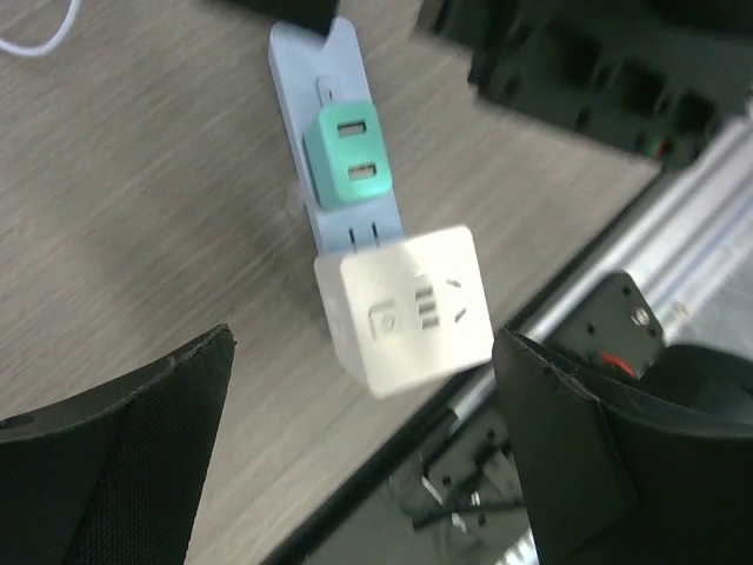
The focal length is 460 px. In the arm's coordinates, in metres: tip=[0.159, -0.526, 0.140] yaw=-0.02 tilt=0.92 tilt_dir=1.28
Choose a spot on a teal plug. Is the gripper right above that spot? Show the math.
Teal plug: at (348, 164)
Going straight down, the gripper lands at: (299, 317)
Error right in the image ≈ 0.006 m
Error up in the image ≈ 0.068 m
Image right, in the arm's axes = (cos(yaw), sin(yaw)) = (cos(-0.02), sin(-0.02)) = (1.000, -0.020)
Image up, in the arm's axes = (-sin(yaw), cos(yaw)) = (0.020, 1.000)
Move = error right · image right + error up · image up = 0.006 · (1.000, -0.020) + 0.068 · (0.020, 1.000) = (0.007, 0.068) m
Goal = tip + move = (0.159, -0.526) + (0.007, 0.068) = (0.166, -0.458) m
Distance to move = √(0.007² + 0.068²) = 0.068 m
Lined up (within 0.02 m)? 0.068 ≥ 0.02, so no
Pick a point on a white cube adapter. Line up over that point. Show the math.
White cube adapter: at (406, 308)
Going straight down, the gripper lands at: (299, 317)
Error right in the image ≈ 0.027 m
Error up in the image ≈ 0.009 m
Image right, in the arm's axes = (cos(yaw), sin(yaw)) = (cos(-0.02), sin(-0.02)) = (1.000, -0.020)
Image up, in the arm's axes = (-sin(yaw), cos(yaw)) = (0.020, 1.000)
Move = error right · image right + error up · image up = 0.027 · (1.000, -0.020) + 0.009 · (0.020, 1.000) = (0.027, 0.008) m
Goal = tip + move = (0.159, -0.526) + (0.027, 0.008) = (0.186, -0.518) m
Distance to move = √(0.027² + 0.008²) = 0.028 m
Already lined up (within 0.02 m)? 0.028 ≥ 0.02, so no
